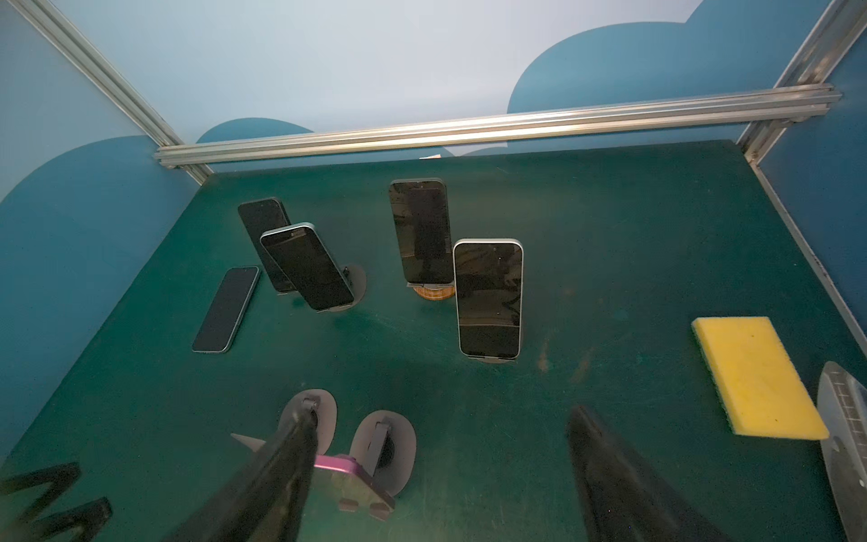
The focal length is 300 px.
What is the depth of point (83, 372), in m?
0.516
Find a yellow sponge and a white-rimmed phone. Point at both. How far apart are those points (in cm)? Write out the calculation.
Yellow sponge: at (763, 392), depth ≈ 31.5 cm
White-rimmed phone: at (489, 260), depth ≈ 31.2 cm
Offset in the image plane ≈ 31.1 cm
Depth offset = 31.5 − 31.2 = 0.3 cm
Distance = √(offset in the image plane² + depth offset²) = √(31.1² + 0.3²) = 31.1 cm
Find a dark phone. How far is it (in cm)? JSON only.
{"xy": [236, 288], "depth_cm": 54.6}
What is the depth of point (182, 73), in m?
0.594
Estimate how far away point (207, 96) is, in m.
0.626
